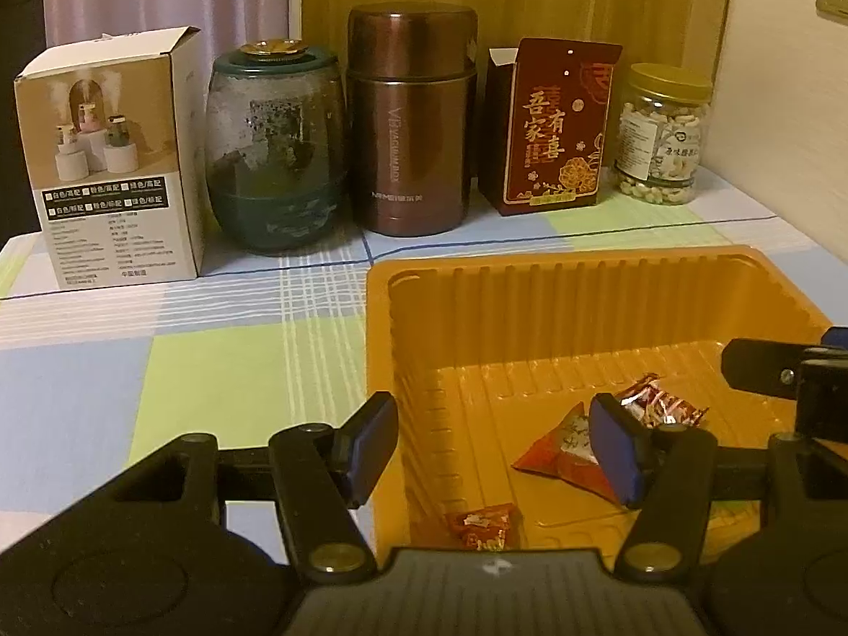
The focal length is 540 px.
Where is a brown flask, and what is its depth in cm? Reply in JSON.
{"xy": [412, 120], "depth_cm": 41.8}
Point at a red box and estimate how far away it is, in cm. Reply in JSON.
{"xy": [556, 125], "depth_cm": 47.4}
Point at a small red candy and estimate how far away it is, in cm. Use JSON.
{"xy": [484, 526], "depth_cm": 22.0}
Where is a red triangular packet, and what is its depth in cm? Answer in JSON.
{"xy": [560, 451], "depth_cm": 24.9}
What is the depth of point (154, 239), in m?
0.349
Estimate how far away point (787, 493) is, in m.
0.069
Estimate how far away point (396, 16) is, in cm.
37.8
